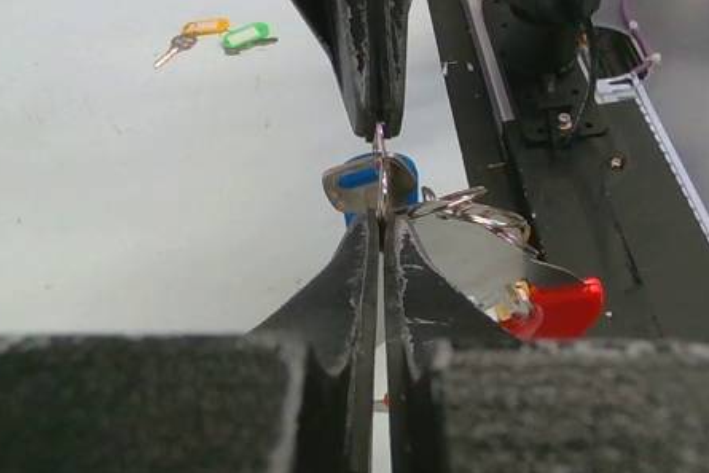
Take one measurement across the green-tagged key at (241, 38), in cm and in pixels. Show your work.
Real span: about 4.9 cm
Edges: (224, 45), (268, 27)
Apparent span = sqrt((268 - 224)^2 + (45 - 27)^2) = 48 px
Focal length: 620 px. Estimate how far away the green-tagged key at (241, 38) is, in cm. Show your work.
Distance = focal length * real span / apparent span = 620 * 4.9 / 48 = 63.3 cm
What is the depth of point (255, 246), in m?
0.471
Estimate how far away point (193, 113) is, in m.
0.569
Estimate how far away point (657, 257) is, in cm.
43.8
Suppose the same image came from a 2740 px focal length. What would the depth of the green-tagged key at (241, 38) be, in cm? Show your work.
Distance = focal length * real span / apparent span = 2740 * 4.9 / 48 = 279.7 cm
